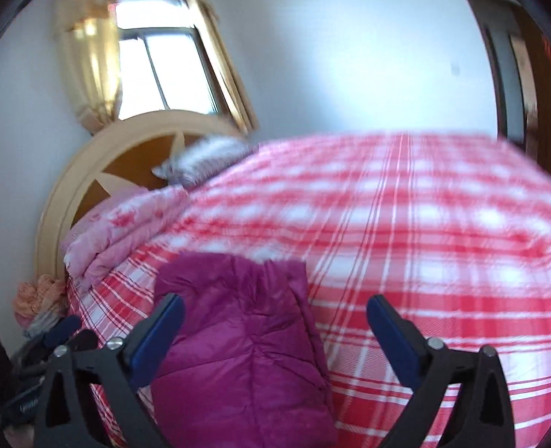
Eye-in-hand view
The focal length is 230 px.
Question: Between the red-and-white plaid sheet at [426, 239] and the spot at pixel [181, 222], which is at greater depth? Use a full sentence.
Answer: Out of the red-and-white plaid sheet at [426, 239] and the spot at pixel [181, 222], the one further from the camera is the spot at pixel [181, 222].

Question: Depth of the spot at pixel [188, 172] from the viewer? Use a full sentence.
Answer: The camera depth at the spot at pixel [188, 172] is 110.5 centimeters.

